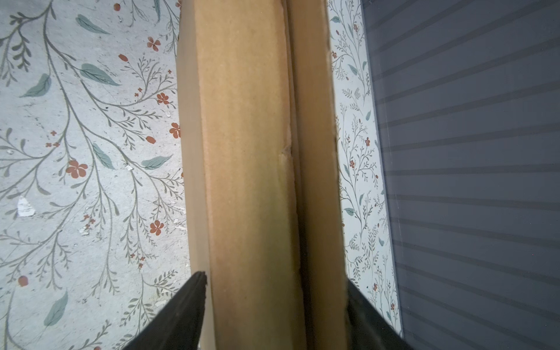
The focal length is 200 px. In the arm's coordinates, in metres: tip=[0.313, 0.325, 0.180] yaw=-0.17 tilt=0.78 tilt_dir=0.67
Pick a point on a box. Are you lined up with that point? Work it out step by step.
Box: pixel (248, 152)
Where the gripper would land if lowered straight down: (266, 281)
Error right in the picture ≈ -0.010 m
Error up in the picture ≈ 0.058 m
Picture right, in the arm's axes = (cos(yaw), sin(yaw)) = (cos(-0.17), sin(-0.17)) = (0.986, -0.169)
Picture up, in the arm's axes = (-sin(yaw), cos(yaw)) = (0.169, 0.986)
Move = error right × picture right + error up × picture up = -0.010 × (0.986, -0.169) + 0.058 × (0.169, 0.986) = (0.000, 0.059) m
Target = tip + move = (0.313, 0.325) + (0.000, 0.059) = (0.313, 0.384) m
Distance to move = √(0.000² + 0.059²) = 0.059 m
Lined up (within 0.02 m)? 0.059 ≥ 0.02, so no
